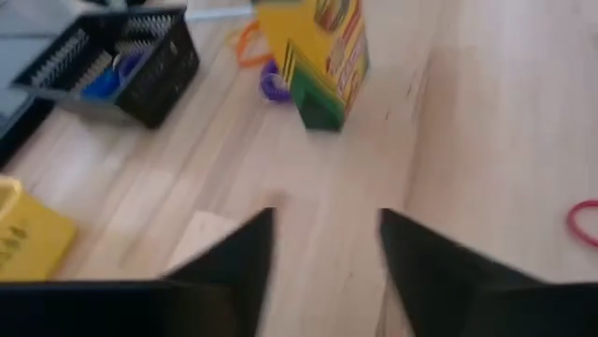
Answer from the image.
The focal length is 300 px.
Pulling the yellow bin at pixel 38,230 to centre it in the picture: is the leading edge its left or right side?
Answer:
right
If this photo were flipped top to bottom, which half would the black basket at pixel 146,32 appear in, right or left?
Answer:
left
